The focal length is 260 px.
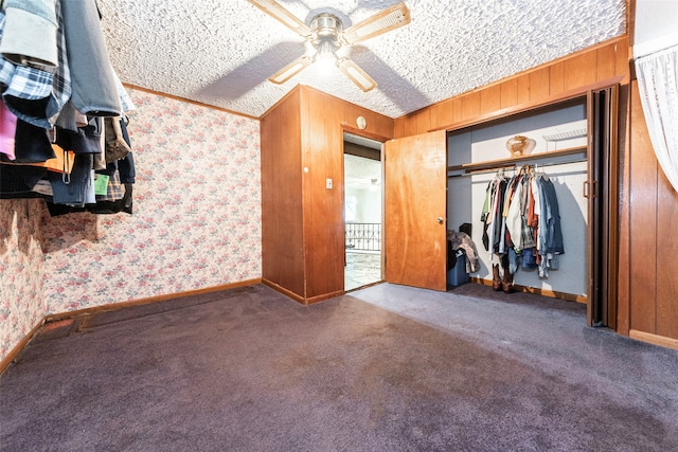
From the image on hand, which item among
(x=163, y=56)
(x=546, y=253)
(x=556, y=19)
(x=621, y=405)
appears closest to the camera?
(x=621, y=405)

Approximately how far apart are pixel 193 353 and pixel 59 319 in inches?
63.6

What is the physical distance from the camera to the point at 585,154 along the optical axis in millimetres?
2643

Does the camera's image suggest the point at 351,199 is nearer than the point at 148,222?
No

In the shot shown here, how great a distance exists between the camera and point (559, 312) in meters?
2.39

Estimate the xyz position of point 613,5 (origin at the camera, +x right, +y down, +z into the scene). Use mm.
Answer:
(1766, -1416, 1668)

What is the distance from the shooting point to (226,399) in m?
1.31

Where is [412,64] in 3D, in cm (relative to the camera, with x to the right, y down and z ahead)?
(64, -142, 227)

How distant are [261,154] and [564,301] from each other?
3.92 metres

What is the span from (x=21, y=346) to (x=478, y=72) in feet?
13.9

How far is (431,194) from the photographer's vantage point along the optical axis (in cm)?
309

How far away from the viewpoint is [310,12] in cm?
169

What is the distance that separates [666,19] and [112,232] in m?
4.55

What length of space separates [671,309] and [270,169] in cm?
368

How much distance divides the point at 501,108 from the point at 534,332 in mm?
2097

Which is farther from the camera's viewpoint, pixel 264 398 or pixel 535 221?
pixel 535 221

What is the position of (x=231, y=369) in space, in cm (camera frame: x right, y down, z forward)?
(-65, 86, 156)

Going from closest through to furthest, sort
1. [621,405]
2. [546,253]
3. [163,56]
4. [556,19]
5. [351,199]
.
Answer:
[621,405] < [556,19] < [163,56] < [546,253] < [351,199]

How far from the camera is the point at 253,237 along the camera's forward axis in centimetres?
352

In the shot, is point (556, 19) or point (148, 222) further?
point (148, 222)

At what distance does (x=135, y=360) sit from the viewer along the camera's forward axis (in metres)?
1.67

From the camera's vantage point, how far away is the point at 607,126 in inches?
77.4

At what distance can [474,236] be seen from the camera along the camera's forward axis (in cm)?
347
